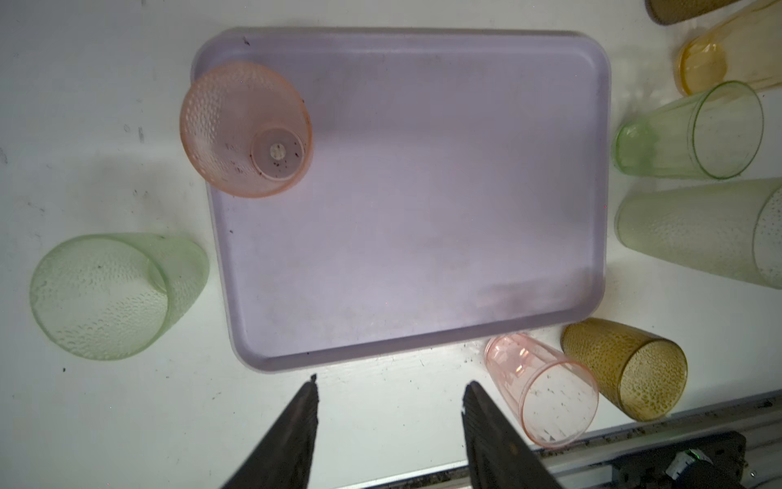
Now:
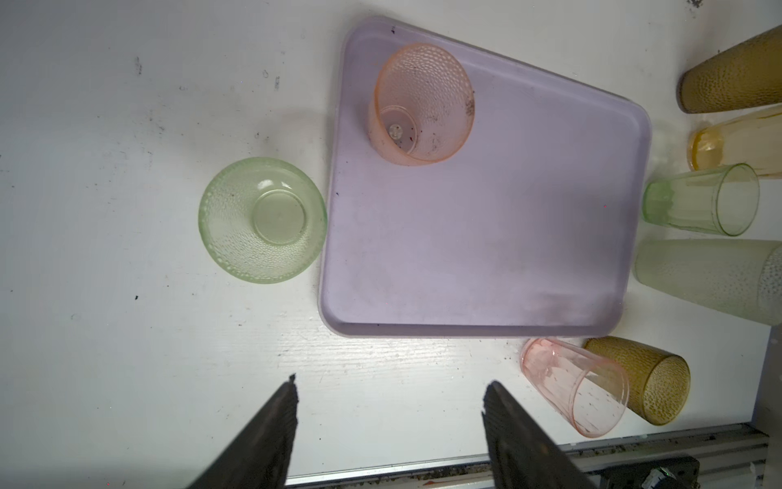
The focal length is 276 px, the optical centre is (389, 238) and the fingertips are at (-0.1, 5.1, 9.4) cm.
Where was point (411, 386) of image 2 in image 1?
[361, 406]
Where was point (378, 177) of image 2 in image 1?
[271, 203]
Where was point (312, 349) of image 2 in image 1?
[244, 387]
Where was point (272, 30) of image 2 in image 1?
[121, 80]
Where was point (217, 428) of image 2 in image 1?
[173, 472]
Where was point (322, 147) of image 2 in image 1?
[205, 187]
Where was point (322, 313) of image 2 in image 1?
[240, 355]
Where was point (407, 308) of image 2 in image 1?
[338, 330]
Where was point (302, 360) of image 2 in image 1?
[237, 399]
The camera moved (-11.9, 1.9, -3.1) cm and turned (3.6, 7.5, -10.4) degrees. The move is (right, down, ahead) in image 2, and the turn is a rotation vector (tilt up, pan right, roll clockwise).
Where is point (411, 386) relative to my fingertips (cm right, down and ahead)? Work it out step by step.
Match in image 1: (361, 406)
Lens distortion: small
Without the rotation = (361, 406) rotated by (-3.6, -7.5, 10.4) degrees = (288, 424)
Shift in x = 288 - 411 = -123 px
Pixels from centre = 288 - 389 = -101 px
Depth = (focal length * move right - pixels from centre * move ahead) / shift = (276 * (-11.9) - (-101) * (-3.1)) / (-123) = (-3284.4 - 313.1) / (-123) = -3597.5 / (-123) = 29.2 cm
Right of the camera: about 2.4 cm
Down from the camera: about 14.7 cm
Offset = (right, down, depth) - fingertips = (2.4, 14.7, 29.2) - (-0.1, 5.1, 9.4) = (2.5, 9.6, 19.8) cm
Is that point where the fingertips would close? no
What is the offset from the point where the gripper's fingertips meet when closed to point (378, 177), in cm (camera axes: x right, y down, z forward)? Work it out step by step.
Match in image 1: (271, 203)
Lens distortion: small
Without the rotation = (271, 203) rotated by (-3.6, -7.5, 10.4) degrees = (234, 193)
Shift in x = 234 - 378 = -144 px
Pixels from centre = 234 - 389 = -155 px
Depth = (focal length * move right - pixels from centre * move ahead) / shift = (276 * (-11.9) - (-155) * (-3.1)) / (-144) = (-3284.4 - 480.5) / (-144) = -3764.9 / (-144) = 26.1 cm
Right of the camera: about -1.1 cm
Down from the camera: about -5.3 cm
Offset = (right, down, depth) - fingertips = (-1.1, -5.3, 26.1) - (-0.1, 5.1, 9.4) = (-1.0, -10.4, 16.7) cm
Is that point where the fingertips would close? no
